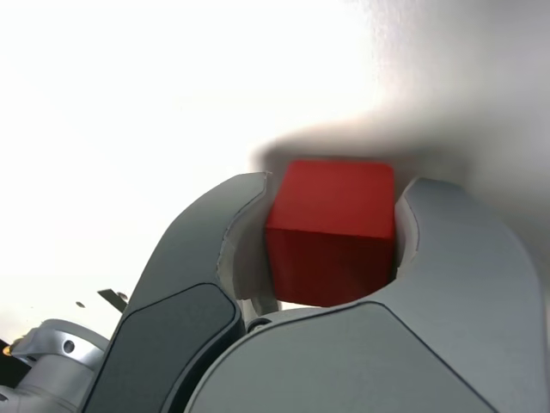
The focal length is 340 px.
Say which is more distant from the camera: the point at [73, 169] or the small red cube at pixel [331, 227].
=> point at [73, 169]
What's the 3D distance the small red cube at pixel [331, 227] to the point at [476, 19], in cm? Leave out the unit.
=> 7.4
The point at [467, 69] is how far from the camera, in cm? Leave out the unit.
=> 10.6
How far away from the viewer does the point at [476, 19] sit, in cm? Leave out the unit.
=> 9.7
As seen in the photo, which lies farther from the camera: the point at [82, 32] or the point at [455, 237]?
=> point at [82, 32]
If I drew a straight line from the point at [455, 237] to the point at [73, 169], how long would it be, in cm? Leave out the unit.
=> 19.0
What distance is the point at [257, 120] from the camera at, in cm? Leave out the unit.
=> 13.7
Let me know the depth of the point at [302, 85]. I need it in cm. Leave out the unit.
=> 12.3
